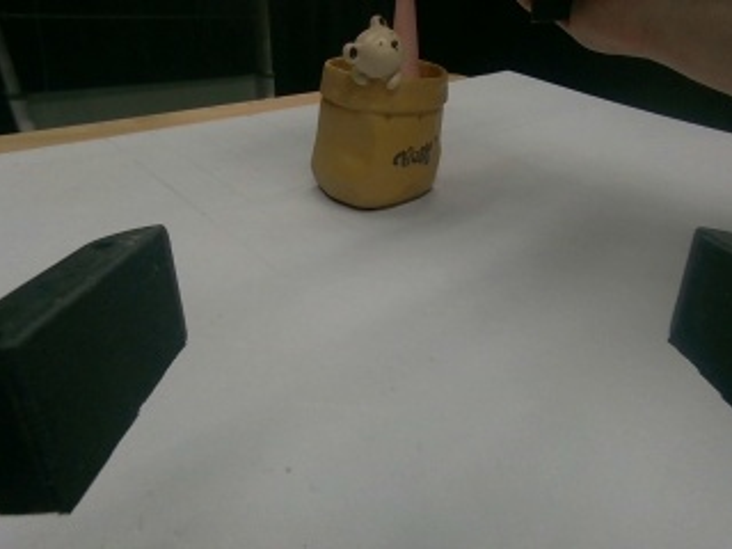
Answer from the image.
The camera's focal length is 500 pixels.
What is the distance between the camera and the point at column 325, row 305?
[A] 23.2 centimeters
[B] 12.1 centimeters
[A]
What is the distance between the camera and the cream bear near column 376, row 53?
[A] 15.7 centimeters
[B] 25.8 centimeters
[B]
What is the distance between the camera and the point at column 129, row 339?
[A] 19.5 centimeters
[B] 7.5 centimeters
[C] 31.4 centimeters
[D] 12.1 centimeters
[B]
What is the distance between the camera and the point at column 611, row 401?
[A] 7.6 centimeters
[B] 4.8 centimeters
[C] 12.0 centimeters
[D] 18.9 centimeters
[D]
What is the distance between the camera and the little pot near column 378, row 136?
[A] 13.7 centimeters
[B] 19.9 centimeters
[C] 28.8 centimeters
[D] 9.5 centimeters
[C]
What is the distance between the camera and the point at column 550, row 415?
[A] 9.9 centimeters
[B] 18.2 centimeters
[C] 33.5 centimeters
[B]
